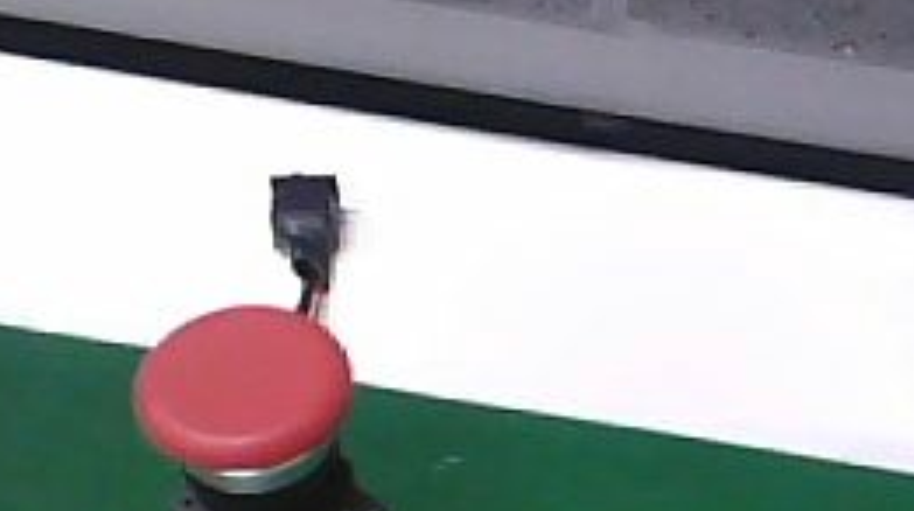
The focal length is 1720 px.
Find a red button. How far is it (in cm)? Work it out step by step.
Position in the image: (239, 393)
Edge pixels: (138, 390), (351, 390)
Size in the image = 351 - 138 = 213 px
Actual size ≈ 3.6 cm
Depth = focal length * actual size / size in the image = 1720 * 3.6 / 213 = 29.1 cm
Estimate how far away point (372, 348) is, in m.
0.502
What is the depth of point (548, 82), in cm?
55.5
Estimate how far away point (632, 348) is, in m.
0.504
